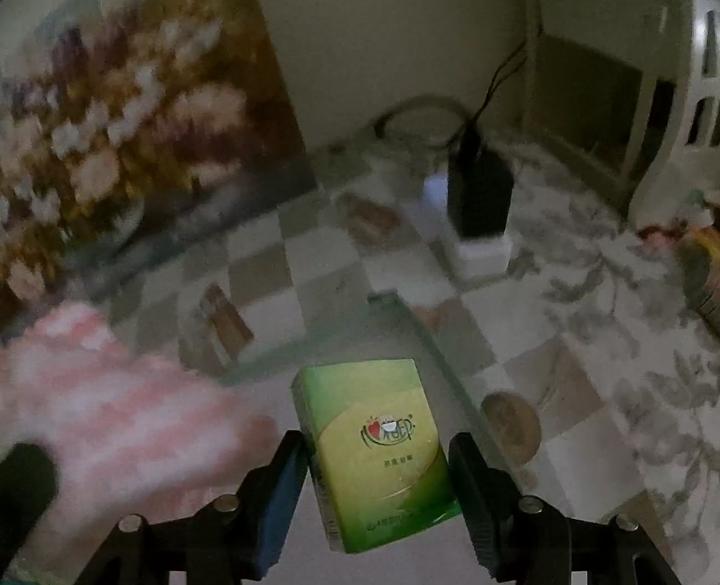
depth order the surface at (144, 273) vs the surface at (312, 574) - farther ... surface at (144, 273)
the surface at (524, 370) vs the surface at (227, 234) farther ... surface at (227, 234)
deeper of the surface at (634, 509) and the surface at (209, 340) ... surface at (209, 340)
